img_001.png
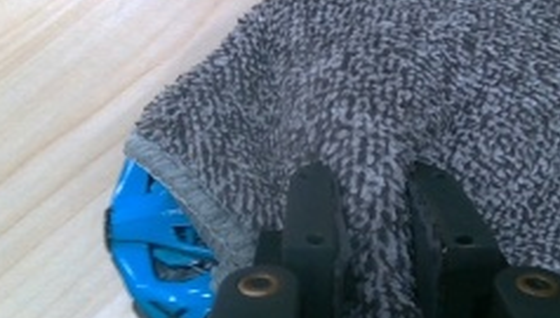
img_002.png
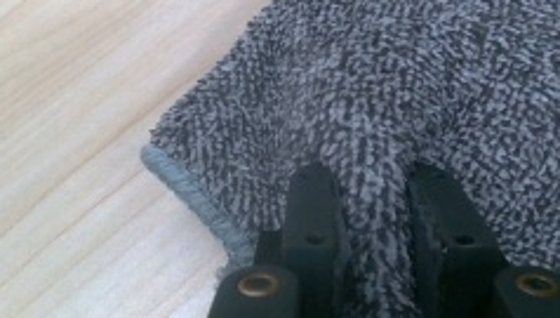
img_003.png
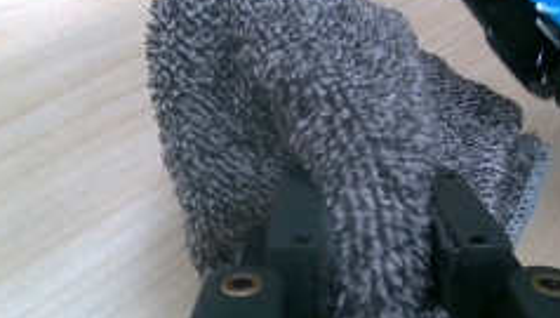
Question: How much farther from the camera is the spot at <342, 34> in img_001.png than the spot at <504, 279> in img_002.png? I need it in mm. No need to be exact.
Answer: 41

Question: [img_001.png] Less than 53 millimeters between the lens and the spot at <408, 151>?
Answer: no

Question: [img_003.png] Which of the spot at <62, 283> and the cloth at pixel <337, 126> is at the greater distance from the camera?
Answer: spot at <62, 283>

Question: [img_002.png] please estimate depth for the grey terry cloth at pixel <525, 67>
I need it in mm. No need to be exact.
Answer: 117

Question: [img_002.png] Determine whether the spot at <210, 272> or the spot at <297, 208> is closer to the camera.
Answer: spot at <297, 208>

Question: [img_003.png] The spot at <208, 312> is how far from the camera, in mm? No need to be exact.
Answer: 63

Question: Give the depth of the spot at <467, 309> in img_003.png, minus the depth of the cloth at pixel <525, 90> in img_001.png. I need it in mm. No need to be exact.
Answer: -25

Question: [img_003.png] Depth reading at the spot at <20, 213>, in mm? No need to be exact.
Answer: 173

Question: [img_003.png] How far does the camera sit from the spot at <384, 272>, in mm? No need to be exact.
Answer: 74

